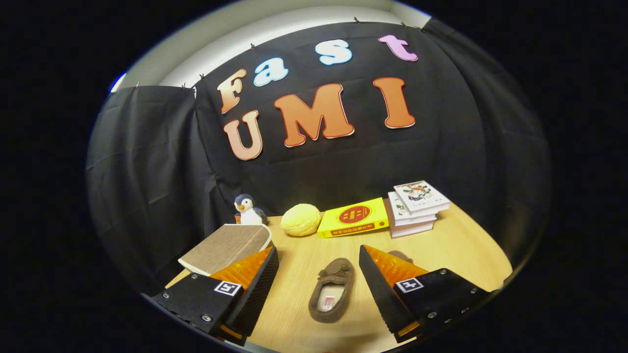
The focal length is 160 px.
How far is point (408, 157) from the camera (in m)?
0.694
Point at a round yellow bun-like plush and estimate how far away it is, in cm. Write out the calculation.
Position in the image: (301, 217)
Opposite edges: (281, 219), (320, 219)
Span in the image = 320 − 281 = 39 px
True span ≈ 15.2 cm
Depth = focal length × true span / span in the image = 160 × 15.2 / 39 = 62.4 cm
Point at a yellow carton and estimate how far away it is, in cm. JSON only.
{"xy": [360, 217], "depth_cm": 56.3}
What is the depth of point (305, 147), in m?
0.791
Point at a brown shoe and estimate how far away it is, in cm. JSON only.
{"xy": [332, 290], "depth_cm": 30.7}
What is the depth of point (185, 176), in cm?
81.9
